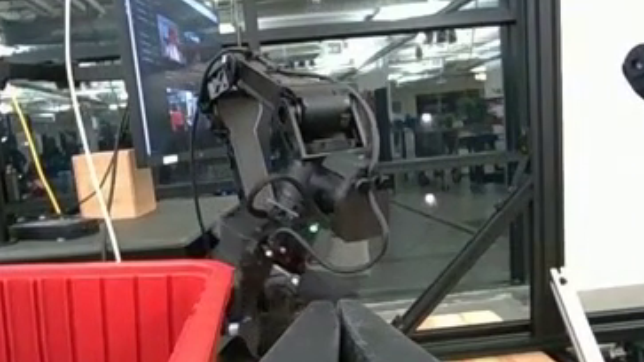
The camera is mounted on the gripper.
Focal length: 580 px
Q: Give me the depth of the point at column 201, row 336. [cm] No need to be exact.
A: ~36 cm
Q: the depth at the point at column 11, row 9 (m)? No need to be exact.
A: ~3.18 m
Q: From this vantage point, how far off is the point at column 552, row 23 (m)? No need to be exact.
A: ~0.75 m
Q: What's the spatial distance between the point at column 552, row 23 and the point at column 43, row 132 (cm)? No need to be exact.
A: ~286 cm
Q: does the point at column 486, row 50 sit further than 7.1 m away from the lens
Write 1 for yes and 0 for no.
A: 0
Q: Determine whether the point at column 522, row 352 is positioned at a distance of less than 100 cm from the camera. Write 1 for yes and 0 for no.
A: 1
